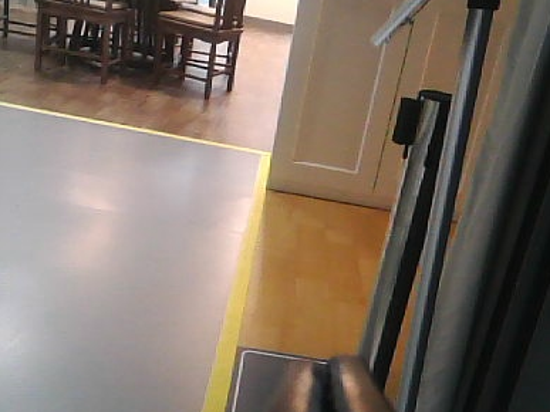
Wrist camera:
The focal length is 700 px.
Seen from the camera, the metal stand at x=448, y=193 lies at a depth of 0.73 m.
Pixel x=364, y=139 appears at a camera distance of 3.00 m.
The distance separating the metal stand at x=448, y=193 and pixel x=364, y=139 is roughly 2.29 m.
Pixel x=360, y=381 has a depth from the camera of 0.10 m.
